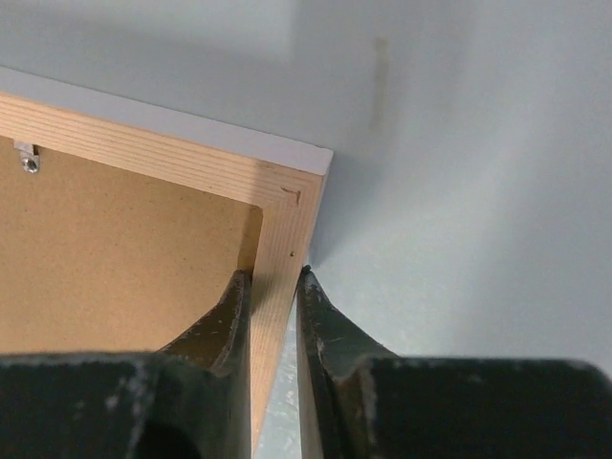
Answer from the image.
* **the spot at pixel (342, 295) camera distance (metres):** 0.160
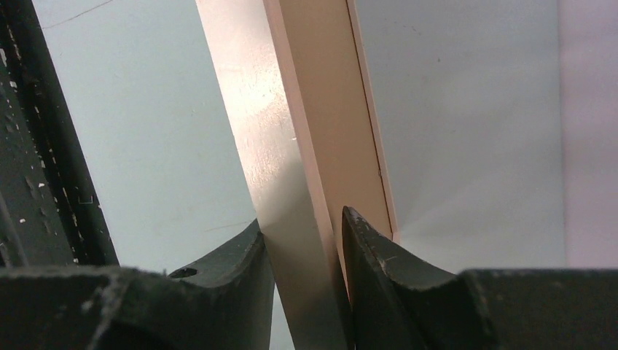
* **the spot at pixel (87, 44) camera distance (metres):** 0.306
